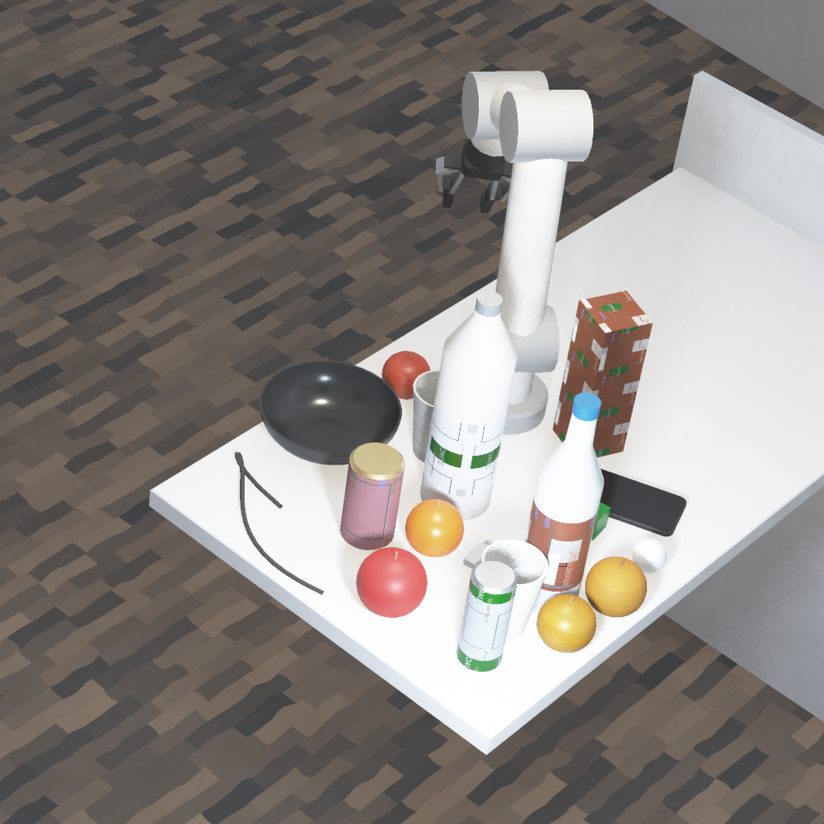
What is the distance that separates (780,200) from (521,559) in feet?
3.111

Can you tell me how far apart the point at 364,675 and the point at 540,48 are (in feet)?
6.591

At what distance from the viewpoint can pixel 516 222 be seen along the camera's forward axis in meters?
2.954

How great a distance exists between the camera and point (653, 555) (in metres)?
2.917

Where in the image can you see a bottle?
(568,503)

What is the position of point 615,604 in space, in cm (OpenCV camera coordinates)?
(23.9, 22.5, 284.0)

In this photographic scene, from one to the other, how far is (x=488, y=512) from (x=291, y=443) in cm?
25.8

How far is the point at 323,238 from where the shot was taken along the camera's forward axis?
15.725ft

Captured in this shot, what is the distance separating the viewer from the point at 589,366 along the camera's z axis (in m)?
3.005

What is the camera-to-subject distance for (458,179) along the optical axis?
320.9 centimetres

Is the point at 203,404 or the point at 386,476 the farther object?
the point at 203,404

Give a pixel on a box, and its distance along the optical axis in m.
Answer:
[605,366], 2.991 m

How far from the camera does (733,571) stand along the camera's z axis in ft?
12.905

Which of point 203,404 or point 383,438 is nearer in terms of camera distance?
point 383,438

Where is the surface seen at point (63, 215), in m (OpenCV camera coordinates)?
(-0.682, -0.385, 4.750)

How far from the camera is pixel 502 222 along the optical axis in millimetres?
4908

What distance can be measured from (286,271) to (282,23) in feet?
2.994

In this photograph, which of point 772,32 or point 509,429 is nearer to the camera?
point 509,429

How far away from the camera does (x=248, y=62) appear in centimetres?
525.2
